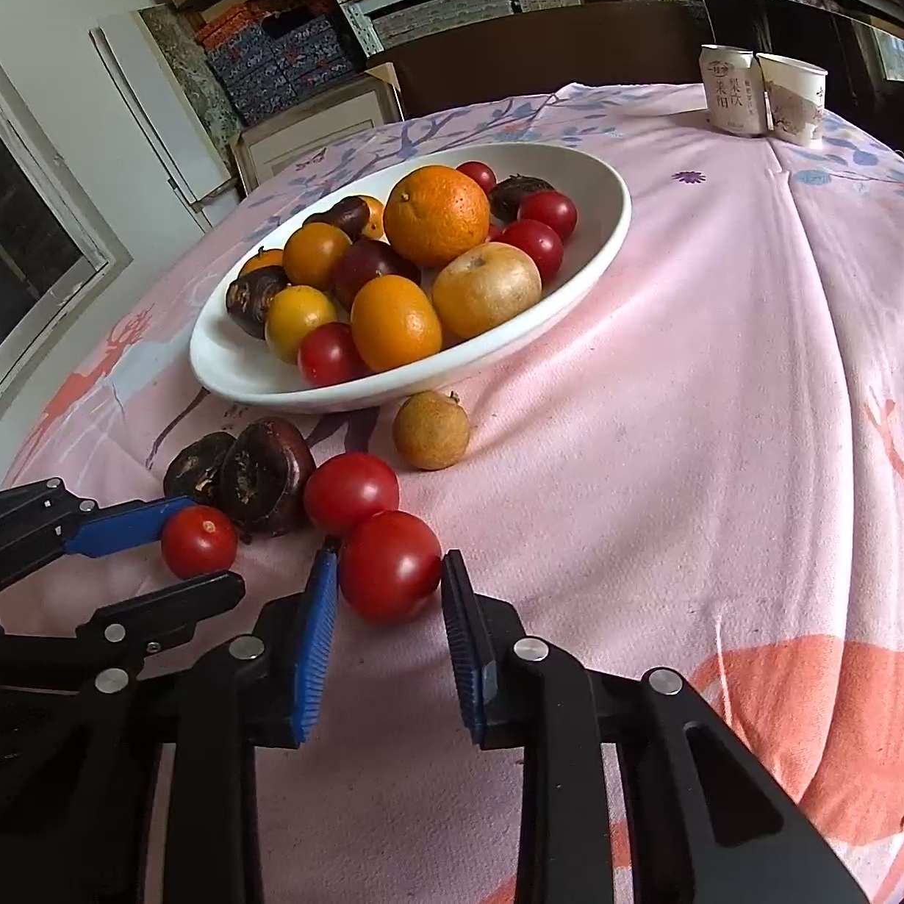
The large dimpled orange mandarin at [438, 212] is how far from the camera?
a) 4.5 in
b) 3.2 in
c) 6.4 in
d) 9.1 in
c) 6.4 in
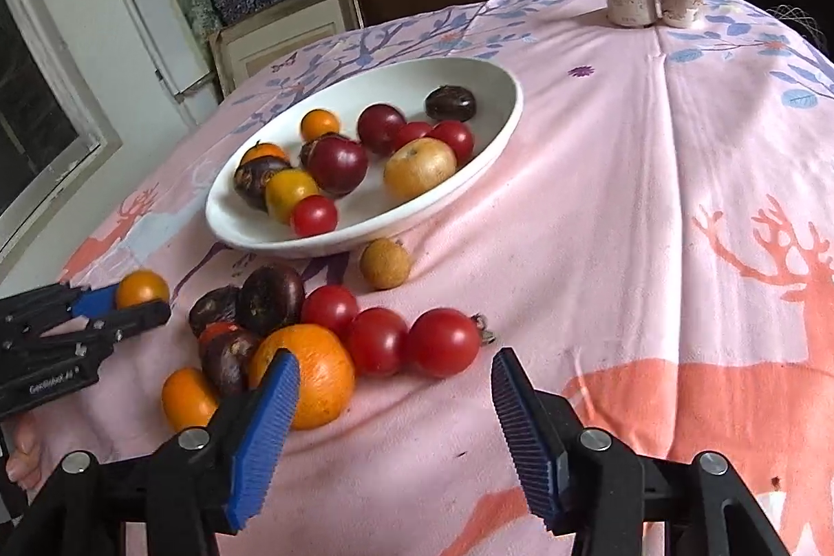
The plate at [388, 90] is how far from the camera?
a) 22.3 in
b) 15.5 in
b) 15.5 in
